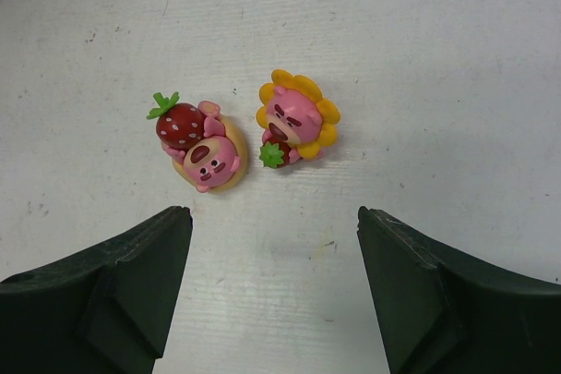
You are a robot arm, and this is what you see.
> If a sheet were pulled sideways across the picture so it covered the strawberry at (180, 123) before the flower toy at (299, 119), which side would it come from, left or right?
left
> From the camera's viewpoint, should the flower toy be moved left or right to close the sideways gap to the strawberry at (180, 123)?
left
